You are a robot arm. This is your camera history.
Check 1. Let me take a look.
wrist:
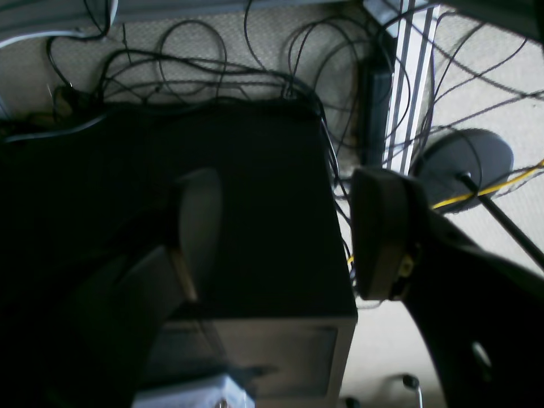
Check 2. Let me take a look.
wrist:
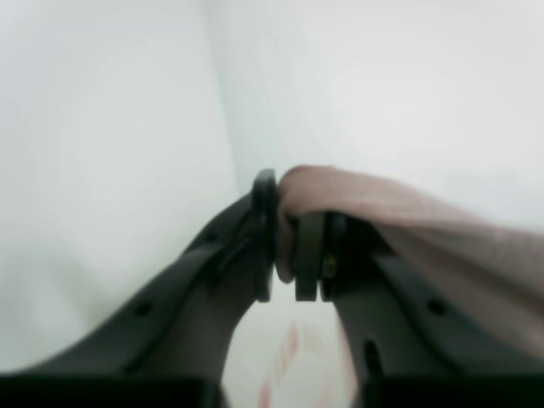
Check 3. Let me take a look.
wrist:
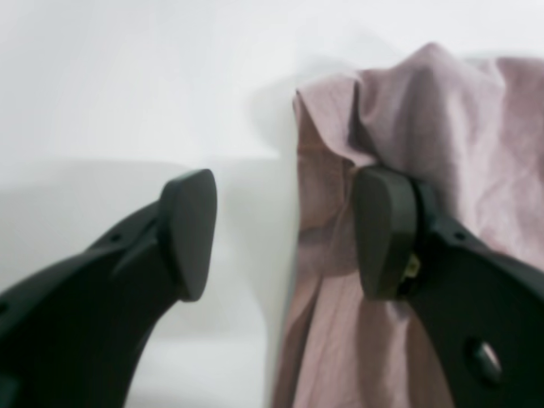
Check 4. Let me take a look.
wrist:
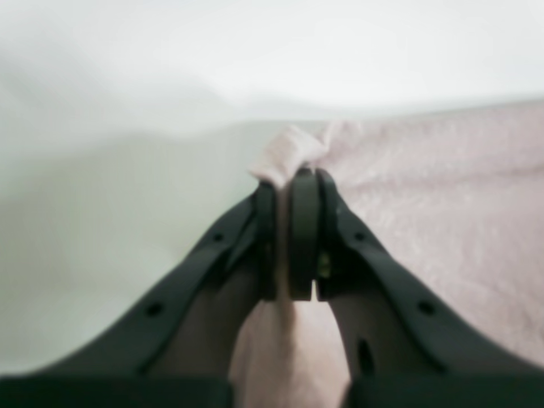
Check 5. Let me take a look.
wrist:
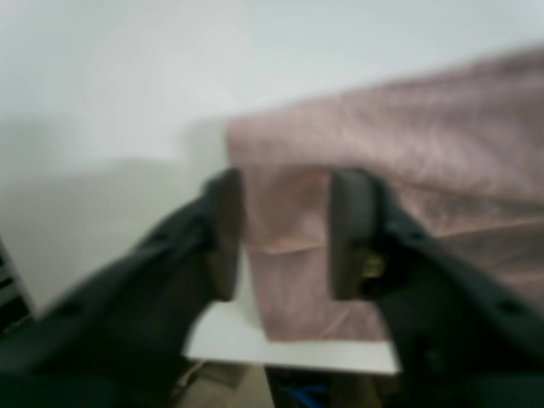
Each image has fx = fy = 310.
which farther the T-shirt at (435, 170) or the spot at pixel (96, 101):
The spot at pixel (96, 101).
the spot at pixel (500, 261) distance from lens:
13.5cm.
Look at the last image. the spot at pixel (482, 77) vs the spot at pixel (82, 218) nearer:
The spot at pixel (482, 77).
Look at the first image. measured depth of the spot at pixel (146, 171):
42.3cm.
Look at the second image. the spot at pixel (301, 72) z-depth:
59.6cm.
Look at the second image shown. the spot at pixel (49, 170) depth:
42.8cm.
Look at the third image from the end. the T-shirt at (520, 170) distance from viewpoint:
10.8cm.
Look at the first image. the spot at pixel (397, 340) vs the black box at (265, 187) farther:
The spot at pixel (397, 340).
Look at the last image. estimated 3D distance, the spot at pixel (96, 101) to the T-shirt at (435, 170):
21.0cm.
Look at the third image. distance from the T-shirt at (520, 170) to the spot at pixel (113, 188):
16.1cm.
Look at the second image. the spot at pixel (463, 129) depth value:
51.4cm.
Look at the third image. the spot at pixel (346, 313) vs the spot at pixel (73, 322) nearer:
The spot at pixel (73, 322).
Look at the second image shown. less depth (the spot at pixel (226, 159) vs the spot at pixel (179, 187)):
The spot at pixel (179, 187).
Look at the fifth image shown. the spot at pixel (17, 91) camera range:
23.2cm.
